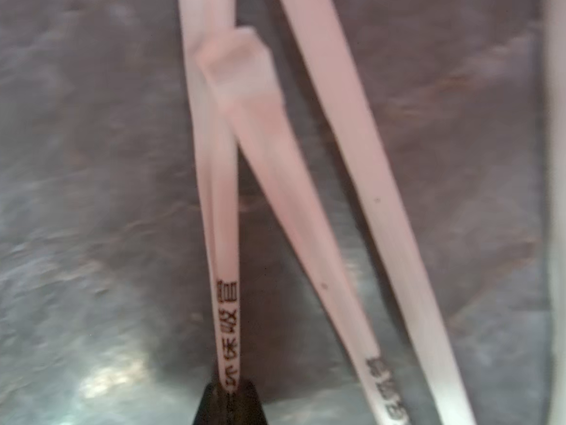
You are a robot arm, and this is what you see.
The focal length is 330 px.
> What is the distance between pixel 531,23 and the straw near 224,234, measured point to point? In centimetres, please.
8.4cm
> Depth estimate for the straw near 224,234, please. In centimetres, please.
8.2cm
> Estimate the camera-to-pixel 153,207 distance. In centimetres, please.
7.9cm
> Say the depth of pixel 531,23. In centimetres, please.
8.5cm
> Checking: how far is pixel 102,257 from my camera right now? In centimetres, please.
8.0cm
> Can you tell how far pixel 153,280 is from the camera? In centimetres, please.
8.3cm
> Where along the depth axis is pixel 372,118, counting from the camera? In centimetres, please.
8.4cm
